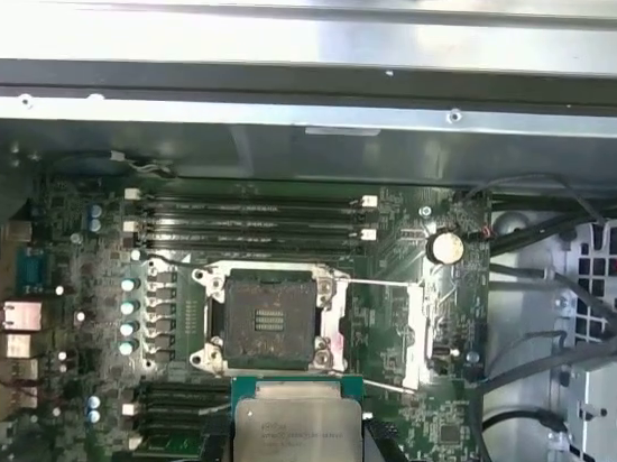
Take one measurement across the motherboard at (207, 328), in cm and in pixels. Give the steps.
True size ≈ 30.0 cm
Edges: (8, 331), (485, 325)
Size in the image = √((485 − 8)² + (331 − 325)²) = 477 px
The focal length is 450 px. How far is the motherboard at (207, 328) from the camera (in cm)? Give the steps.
Depth = focal length × true size / size in the image = 450 × 30.0 / 477 = 28.3 cm
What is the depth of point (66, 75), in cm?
14.1
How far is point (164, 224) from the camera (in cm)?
29.1
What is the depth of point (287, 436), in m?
0.14
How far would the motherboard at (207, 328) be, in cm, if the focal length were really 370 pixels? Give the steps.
Depth = focal length × true size / size in the image = 370 × 30.0 / 477 = 23.3 cm
